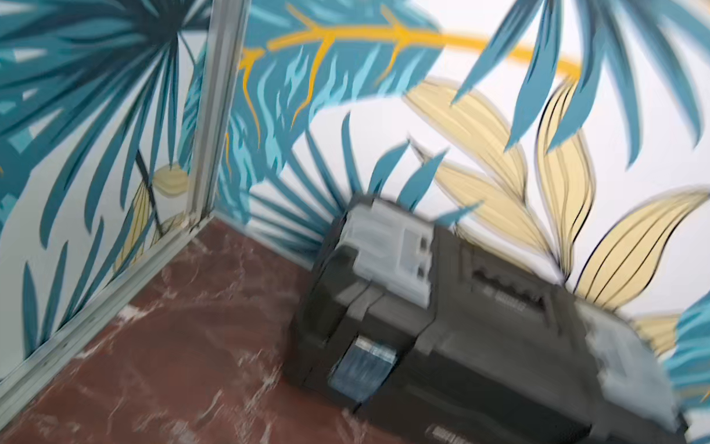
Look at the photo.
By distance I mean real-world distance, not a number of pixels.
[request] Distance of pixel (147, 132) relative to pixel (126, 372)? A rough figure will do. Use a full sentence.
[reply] From pixel (126, 372) to pixel (147, 132) it is 0.25m.
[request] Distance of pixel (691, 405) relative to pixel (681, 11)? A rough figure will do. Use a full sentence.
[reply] From pixel (681, 11) to pixel (691, 405) it is 0.51m.
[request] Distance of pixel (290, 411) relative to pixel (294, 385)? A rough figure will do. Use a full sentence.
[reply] From pixel (294, 385) to pixel (290, 411) it is 0.03m.
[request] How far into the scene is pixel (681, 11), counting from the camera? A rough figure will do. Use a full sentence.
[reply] Along the camera's viewing axis, pixel (681, 11) is 0.41m out.
